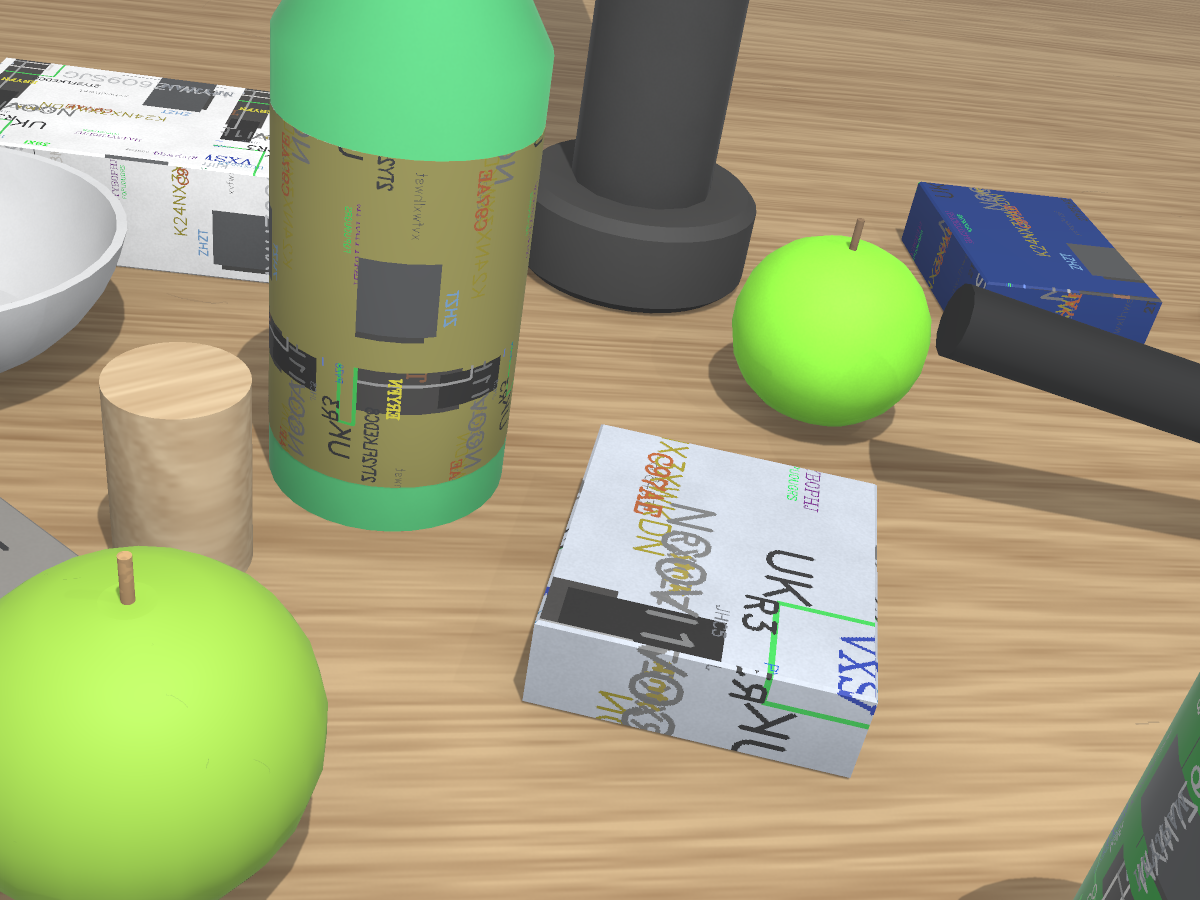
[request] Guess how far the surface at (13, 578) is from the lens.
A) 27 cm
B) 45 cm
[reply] A
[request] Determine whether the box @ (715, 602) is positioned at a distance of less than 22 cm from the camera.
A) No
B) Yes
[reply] A
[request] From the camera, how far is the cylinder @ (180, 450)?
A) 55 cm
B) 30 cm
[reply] B
